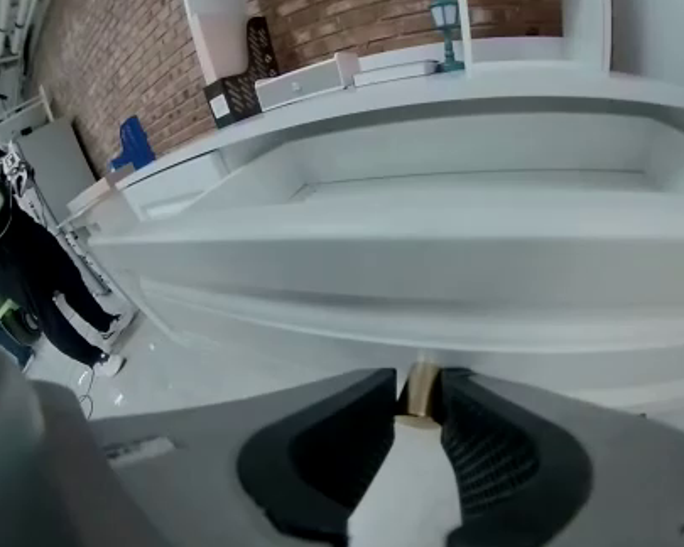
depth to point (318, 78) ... 19.8 in
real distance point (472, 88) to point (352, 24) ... 31.5 in
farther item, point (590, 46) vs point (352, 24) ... point (352, 24)
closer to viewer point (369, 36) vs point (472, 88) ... point (472, 88)
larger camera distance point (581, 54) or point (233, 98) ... point (233, 98)
